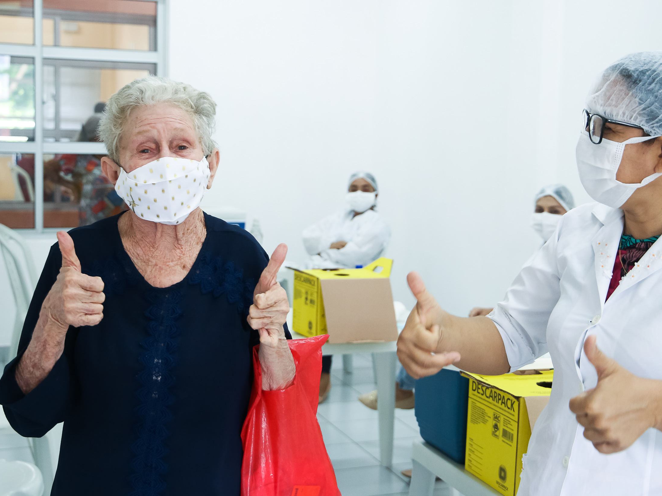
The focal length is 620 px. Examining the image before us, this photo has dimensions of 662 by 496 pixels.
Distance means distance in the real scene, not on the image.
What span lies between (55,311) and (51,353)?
9 centimetres

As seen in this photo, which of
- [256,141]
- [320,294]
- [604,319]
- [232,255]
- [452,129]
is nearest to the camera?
[604,319]

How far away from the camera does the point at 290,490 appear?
4.17ft

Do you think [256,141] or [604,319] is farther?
[256,141]

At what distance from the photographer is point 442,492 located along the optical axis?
2.80m

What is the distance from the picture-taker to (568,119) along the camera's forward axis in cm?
320

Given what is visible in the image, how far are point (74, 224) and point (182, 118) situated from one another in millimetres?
4448

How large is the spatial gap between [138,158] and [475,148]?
10.7 ft

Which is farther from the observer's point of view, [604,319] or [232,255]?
[232,255]

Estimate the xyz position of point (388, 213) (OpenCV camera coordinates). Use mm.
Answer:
(548, -332, 5887)

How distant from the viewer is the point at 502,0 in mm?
3822

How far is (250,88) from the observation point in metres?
5.52

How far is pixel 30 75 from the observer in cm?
506

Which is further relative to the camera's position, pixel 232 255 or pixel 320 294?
pixel 320 294

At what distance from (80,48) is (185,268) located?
4.52 m

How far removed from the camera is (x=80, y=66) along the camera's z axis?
5.15m

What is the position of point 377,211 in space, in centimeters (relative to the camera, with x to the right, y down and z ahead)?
(41, -32, 545)

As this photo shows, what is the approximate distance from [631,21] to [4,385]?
286 cm

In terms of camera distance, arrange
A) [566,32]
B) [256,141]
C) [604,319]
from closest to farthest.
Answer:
[604,319] → [566,32] → [256,141]

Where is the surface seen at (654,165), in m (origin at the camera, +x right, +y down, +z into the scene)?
(0.56, -0.14, 1.03)

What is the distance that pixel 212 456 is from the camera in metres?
1.22

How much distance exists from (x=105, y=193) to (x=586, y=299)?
4794mm

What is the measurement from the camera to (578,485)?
1.01 metres
